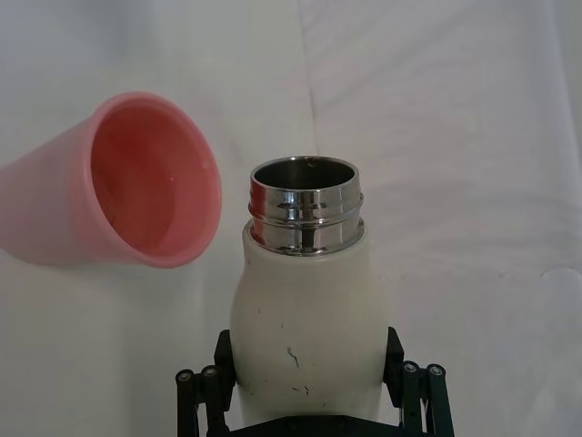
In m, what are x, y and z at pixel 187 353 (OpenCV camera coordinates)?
(-0.076, 0.092, 0.255)

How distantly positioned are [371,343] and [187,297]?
0.541 ft

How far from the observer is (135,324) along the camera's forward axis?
22.1cm

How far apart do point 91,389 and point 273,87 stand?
0.37 meters

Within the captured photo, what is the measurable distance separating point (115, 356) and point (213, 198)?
0.11 metres

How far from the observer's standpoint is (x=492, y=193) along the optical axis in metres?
0.43

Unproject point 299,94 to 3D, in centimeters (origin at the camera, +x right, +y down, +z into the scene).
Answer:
(0.9, -18.9, 51.8)

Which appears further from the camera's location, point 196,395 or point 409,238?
point 409,238

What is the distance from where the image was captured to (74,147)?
0.12 meters

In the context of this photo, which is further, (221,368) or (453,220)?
(453,220)

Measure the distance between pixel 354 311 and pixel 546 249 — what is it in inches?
15.01

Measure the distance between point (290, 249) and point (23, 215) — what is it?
0.370 feet

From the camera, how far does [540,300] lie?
40.8 centimetres

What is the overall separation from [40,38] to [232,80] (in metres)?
0.19

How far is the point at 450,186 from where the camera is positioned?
45.5cm

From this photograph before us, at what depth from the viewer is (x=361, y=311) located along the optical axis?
0.448ft

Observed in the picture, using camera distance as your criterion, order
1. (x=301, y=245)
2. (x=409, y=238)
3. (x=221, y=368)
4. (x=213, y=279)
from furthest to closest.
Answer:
1. (x=409, y=238)
2. (x=213, y=279)
3. (x=221, y=368)
4. (x=301, y=245)

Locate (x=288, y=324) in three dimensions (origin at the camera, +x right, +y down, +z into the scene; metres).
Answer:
(-0.002, 0.037, 0.131)

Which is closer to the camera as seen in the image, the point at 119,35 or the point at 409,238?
the point at 119,35

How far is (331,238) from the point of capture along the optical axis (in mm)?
125

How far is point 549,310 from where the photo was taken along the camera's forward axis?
404 mm

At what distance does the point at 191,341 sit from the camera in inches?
10.24

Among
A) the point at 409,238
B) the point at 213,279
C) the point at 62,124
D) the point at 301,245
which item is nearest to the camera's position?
the point at 301,245
